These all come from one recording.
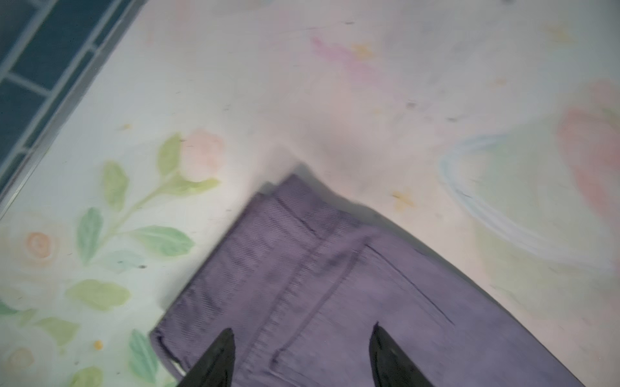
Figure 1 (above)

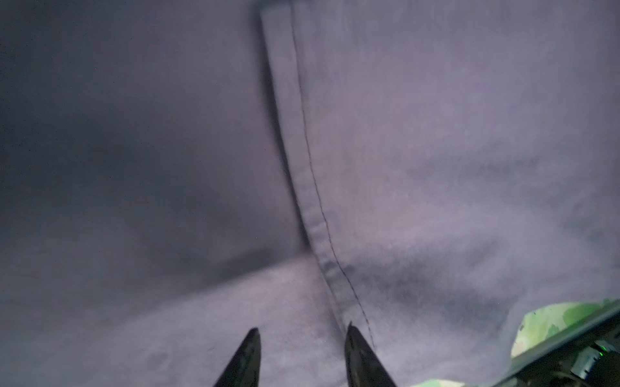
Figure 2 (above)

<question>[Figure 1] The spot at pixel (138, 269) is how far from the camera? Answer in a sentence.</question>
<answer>It's about 197 millimetres away.</answer>
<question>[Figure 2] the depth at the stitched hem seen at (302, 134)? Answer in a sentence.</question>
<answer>The depth is 109 millimetres.</answer>
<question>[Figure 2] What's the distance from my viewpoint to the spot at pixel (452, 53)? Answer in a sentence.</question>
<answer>I'd estimate 112 millimetres.</answer>
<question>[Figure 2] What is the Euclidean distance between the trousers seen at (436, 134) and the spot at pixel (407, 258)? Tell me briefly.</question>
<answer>approx 68 millimetres</answer>
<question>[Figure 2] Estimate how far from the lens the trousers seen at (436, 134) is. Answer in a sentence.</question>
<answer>I'd estimate 118 millimetres.</answer>
